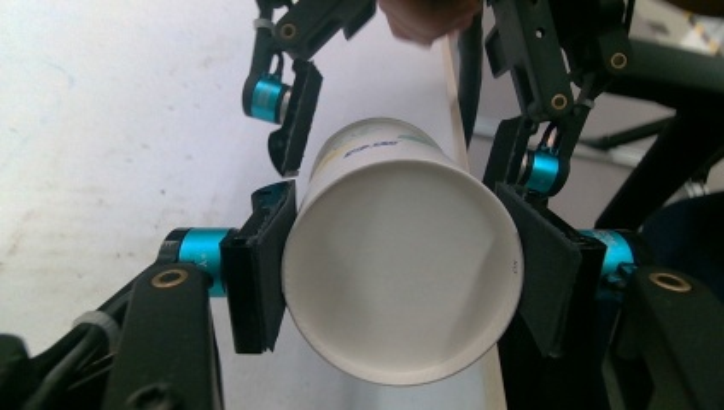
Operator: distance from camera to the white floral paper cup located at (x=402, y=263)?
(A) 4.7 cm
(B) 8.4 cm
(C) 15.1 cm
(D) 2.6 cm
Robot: B
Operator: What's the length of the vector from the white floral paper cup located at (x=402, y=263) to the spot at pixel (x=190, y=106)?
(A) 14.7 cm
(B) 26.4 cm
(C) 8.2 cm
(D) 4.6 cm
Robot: B
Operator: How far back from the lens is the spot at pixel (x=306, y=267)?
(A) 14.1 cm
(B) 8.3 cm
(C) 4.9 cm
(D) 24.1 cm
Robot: B
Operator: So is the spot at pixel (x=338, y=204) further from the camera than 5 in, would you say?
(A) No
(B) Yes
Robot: A
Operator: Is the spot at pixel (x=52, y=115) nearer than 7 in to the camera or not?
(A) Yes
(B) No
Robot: B
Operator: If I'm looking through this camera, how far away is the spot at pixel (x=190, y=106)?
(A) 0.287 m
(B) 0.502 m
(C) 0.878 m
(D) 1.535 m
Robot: A
